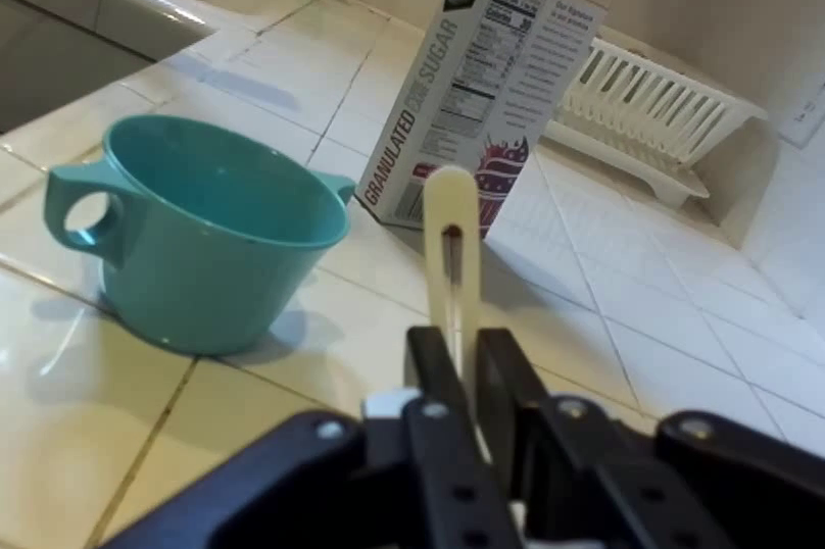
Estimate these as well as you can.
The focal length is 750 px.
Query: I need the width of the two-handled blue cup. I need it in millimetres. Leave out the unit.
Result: 92
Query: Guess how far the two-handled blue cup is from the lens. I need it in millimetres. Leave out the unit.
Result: 250
